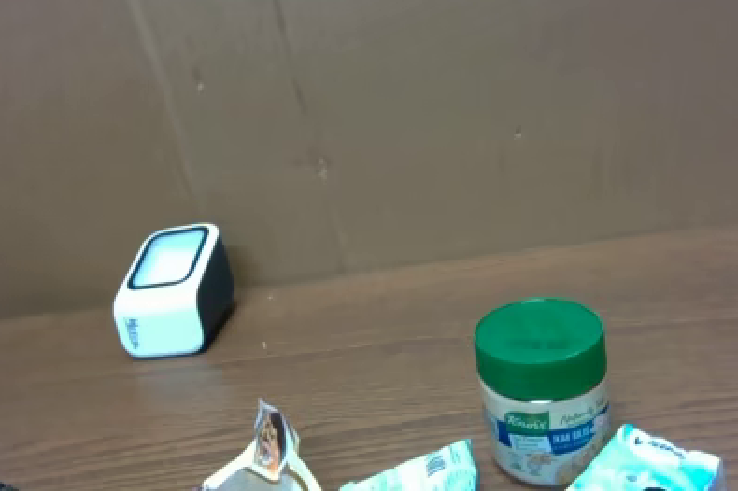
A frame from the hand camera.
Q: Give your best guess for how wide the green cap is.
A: The true width of the green cap is 6.2 cm.
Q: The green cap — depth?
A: Seen from the camera, the green cap lies at a depth of 31.6 cm.
